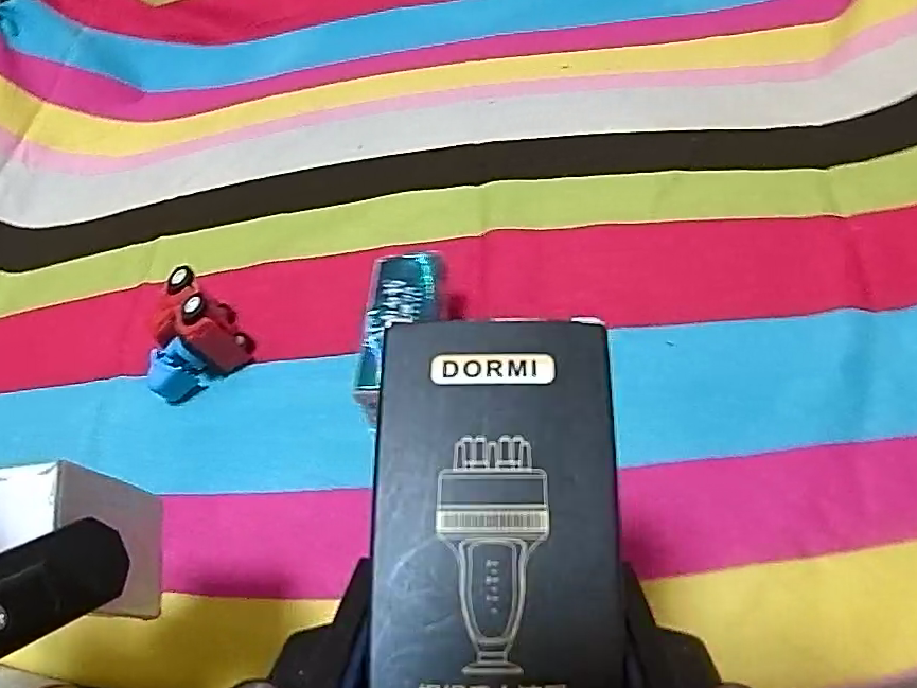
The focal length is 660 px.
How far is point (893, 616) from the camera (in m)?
0.18
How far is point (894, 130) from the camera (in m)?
0.31
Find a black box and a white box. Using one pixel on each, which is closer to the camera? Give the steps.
Black box: at (495, 614), depth ≈ 9.0 cm
White box: at (6, 508), depth ≈ 11.8 cm
Depths: 9.0 < 11.8
Answer: black box
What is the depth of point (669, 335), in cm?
25.7
